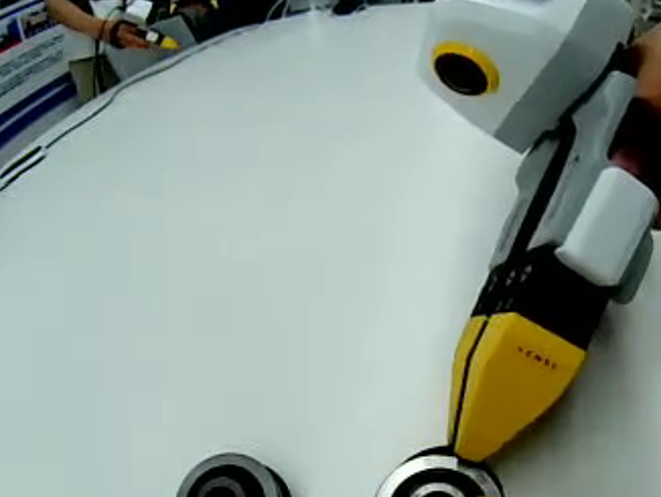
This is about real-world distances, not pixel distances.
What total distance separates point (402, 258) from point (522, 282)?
120 millimetres

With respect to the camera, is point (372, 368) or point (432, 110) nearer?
point (372, 368)

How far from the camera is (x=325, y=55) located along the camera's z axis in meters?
0.716

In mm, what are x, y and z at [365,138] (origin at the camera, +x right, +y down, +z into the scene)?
(28, -97, 372)

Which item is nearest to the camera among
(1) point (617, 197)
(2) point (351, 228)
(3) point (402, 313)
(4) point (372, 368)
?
(1) point (617, 197)

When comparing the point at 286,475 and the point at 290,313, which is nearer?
the point at 286,475

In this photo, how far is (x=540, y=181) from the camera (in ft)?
0.499

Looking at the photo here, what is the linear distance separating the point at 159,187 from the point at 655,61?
39.0 centimetres

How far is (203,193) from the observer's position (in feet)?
1.152

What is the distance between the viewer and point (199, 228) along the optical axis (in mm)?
307

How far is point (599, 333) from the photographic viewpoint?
0.542ft

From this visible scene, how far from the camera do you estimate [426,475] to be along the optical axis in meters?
0.118

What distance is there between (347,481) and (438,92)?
15.7cm

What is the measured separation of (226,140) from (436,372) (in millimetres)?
355

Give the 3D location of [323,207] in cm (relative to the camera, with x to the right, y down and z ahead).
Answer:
(-0.5, -2.7, 29.2)

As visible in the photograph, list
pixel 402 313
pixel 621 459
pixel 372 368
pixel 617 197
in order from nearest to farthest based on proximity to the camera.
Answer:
pixel 617 197
pixel 621 459
pixel 372 368
pixel 402 313

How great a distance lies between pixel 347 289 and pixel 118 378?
0.447ft

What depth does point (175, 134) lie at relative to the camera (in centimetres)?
51.2

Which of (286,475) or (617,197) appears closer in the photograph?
(617,197)

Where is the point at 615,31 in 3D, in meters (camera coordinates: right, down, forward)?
(0.091, -0.080, 0.111)

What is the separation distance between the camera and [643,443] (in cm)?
11.9

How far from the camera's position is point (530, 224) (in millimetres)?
149

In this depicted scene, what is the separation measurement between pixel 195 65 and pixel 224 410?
0.978m
